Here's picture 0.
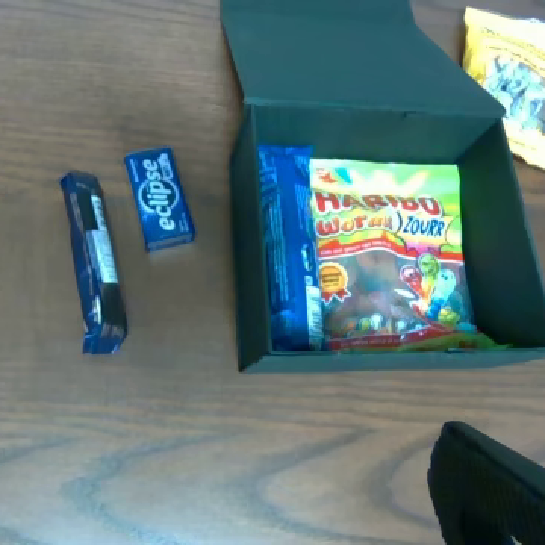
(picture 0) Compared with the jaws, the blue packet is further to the left in the image.
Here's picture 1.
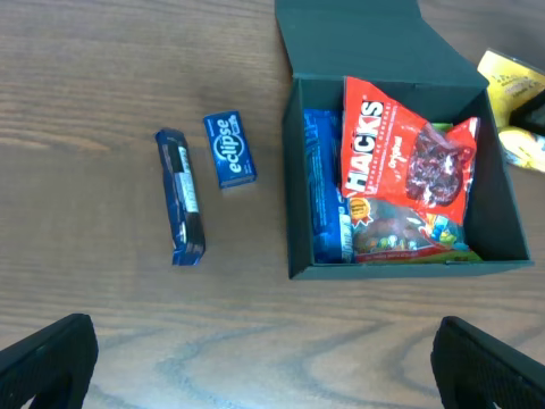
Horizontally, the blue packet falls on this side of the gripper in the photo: left
